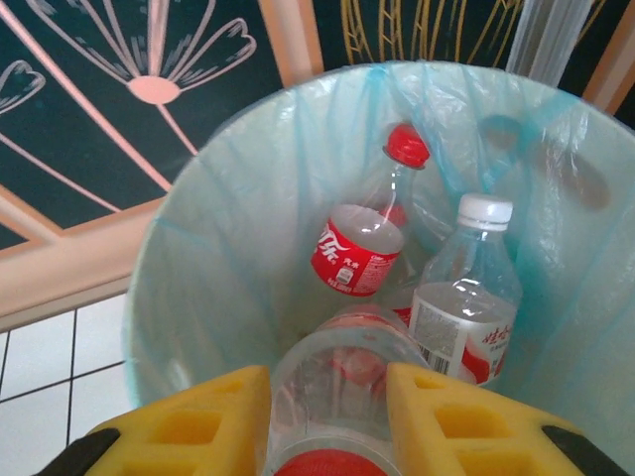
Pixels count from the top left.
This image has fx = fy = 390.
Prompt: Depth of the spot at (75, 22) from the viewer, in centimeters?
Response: Roughly 29.6 cm from the viewpoint.

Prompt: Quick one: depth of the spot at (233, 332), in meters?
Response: Close to 0.285 m.

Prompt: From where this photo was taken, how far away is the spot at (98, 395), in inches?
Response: It's about 18.9 in away.

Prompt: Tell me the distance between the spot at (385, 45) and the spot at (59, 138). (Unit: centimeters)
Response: About 32.8 cm.

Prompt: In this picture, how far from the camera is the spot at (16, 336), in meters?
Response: I'd estimate 0.541 m.

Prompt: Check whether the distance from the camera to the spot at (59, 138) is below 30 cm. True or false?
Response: false

